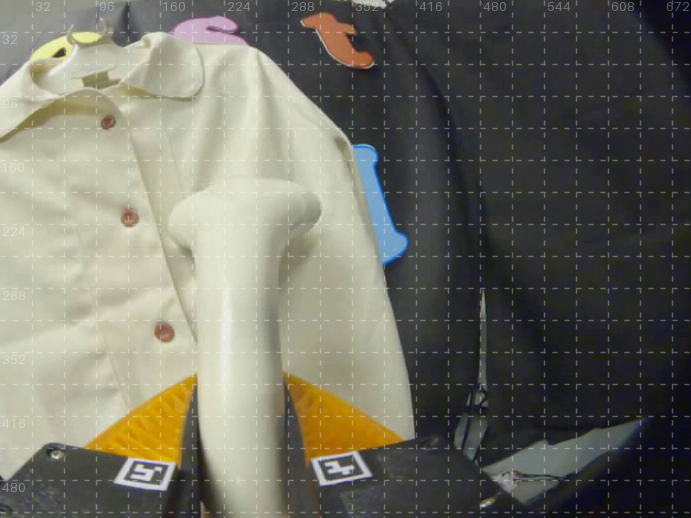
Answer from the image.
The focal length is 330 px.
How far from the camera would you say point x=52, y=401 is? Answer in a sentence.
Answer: It's about 6 inches away.
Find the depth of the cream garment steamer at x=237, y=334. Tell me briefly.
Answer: Approximately 5 inches.
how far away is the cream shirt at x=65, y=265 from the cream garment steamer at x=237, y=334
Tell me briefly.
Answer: Best guess: 6 inches.
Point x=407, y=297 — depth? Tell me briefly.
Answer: Looks like 28 inches.
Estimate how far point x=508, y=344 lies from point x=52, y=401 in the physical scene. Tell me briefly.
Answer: Roughly 40 inches in a straight line.
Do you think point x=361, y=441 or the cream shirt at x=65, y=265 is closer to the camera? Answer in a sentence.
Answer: Pretty sure it's point x=361, y=441.
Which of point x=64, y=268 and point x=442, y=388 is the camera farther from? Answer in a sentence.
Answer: Point x=442, y=388 sits farther back.
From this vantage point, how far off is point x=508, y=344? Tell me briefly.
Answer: Around 34 inches.
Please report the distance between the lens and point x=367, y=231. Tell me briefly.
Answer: 12 inches, roughly.
